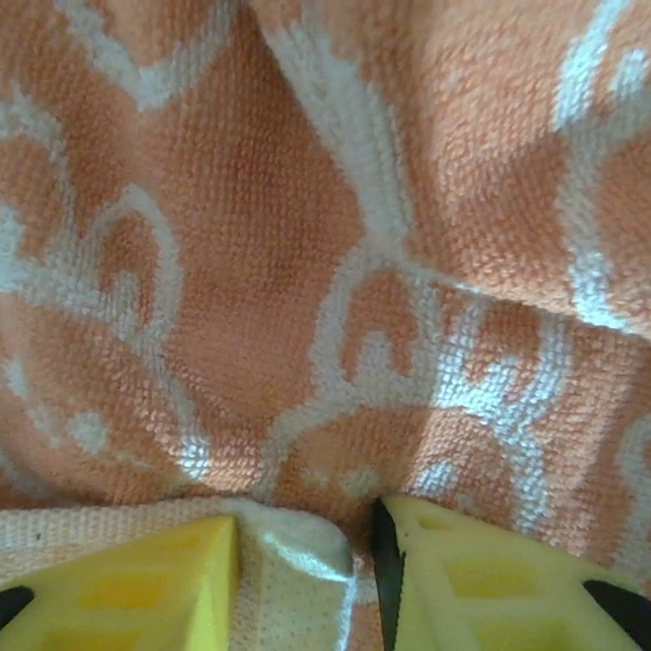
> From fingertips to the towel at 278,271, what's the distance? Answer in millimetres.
About 45 mm.
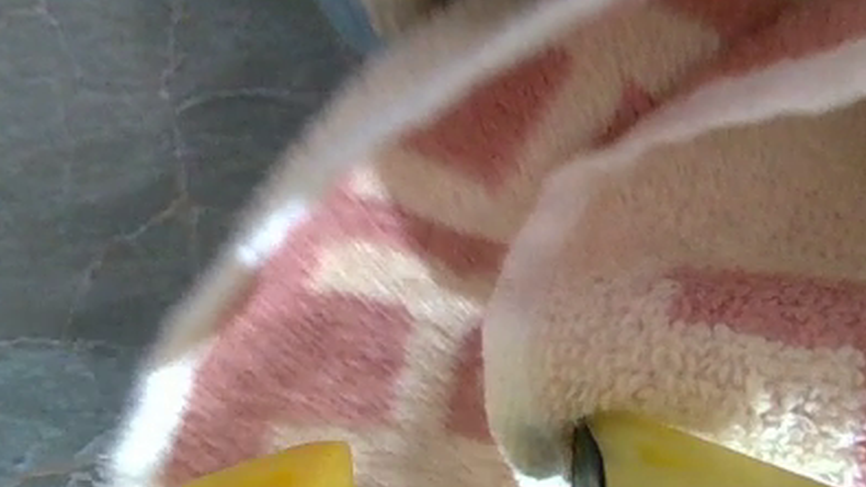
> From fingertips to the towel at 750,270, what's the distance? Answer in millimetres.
About 40 mm.
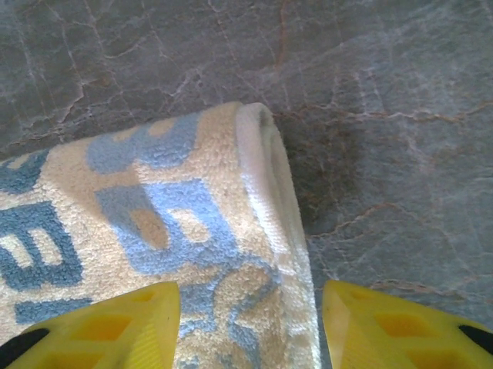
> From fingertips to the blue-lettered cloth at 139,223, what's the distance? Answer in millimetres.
About 42 mm.
